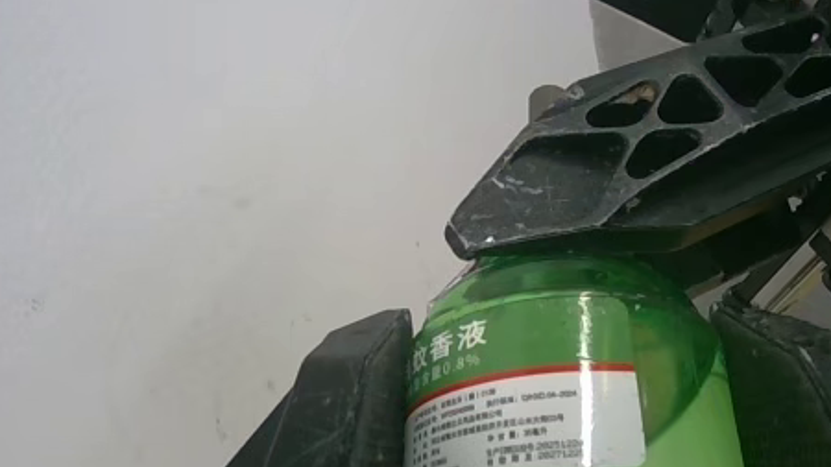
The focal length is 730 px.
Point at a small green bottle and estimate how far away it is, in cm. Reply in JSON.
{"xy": [571, 436], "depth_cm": 7.3}
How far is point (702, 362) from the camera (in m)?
0.085
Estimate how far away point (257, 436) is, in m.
0.071
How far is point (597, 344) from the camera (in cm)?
7.9
